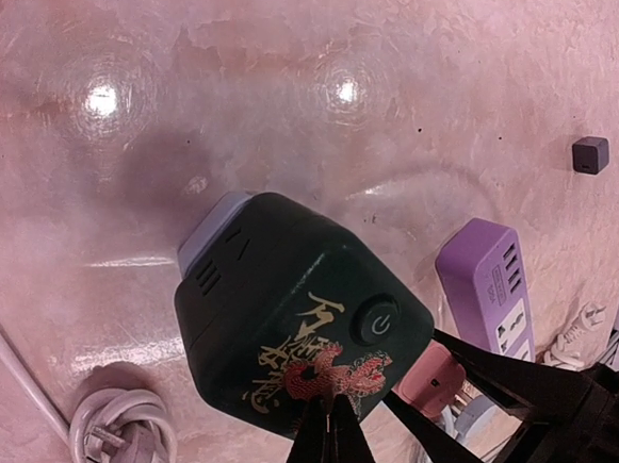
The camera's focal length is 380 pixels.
<question>i need the depth for the spot at x=489, y=286
[cm]</question>
<answer>About 20.9 cm</answer>
<question>What is the depth value of the small black cube at pixel x=590, y=155? [cm]</question>
<answer>About 26.9 cm</answer>
<question>Any idea how far the pink plug at pixel x=434, y=377 is from the spot at x=489, y=286? [cm]</question>
<answer>About 9.1 cm</answer>
<question>If I'm looking through this camera, how far away is the pink plug at pixel x=434, y=377? [cm]</question>
<answer>About 14.4 cm</answer>
<question>Check whether the distance from the camera to the spot at x=50, y=86 exceeds 20 cm. Answer yes or no.</question>
<answer>No</answer>
<question>I'm trying to figure out if the spot at x=549, y=417 or the spot at x=438, y=327 is closer to the camera. Which?</question>
<answer>The spot at x=549, y=417</answer>
